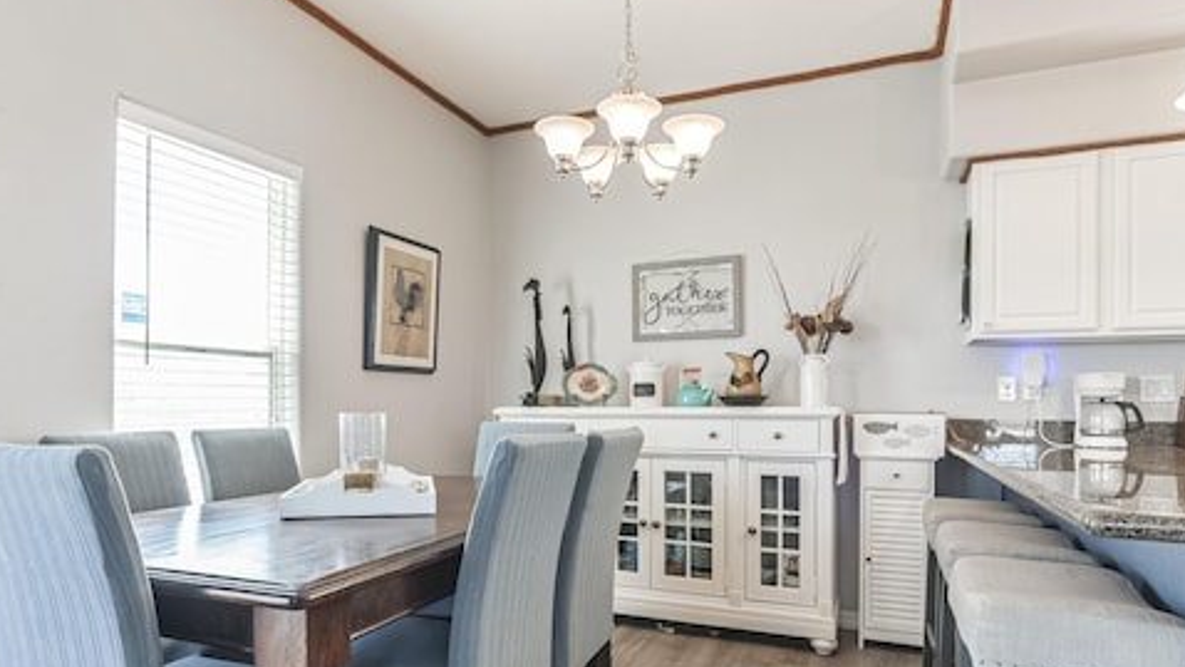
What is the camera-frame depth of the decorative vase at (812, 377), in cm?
355.5
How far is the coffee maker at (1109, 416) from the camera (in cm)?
236.9
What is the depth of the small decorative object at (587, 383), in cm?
407.8
